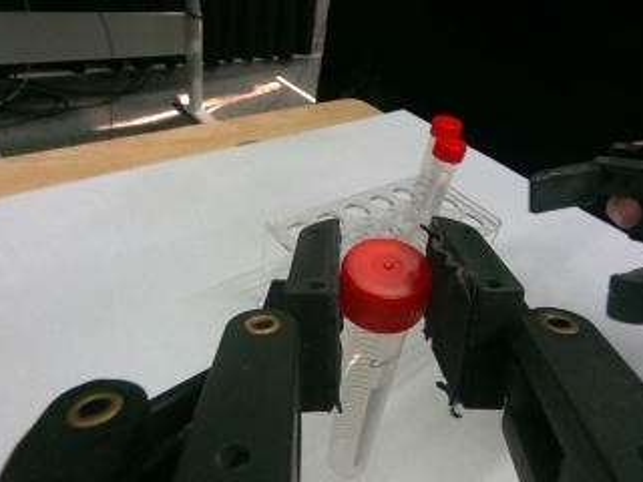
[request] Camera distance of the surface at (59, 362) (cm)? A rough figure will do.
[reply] 26 cm
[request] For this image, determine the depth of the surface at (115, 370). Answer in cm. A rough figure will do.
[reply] 26 cm
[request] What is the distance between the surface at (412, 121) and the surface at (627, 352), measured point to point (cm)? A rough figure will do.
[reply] 40 cm
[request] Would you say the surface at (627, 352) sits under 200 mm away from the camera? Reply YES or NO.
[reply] NO
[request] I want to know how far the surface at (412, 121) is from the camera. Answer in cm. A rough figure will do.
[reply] 62 cm
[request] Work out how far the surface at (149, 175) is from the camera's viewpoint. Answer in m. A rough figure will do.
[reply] 0.42 m
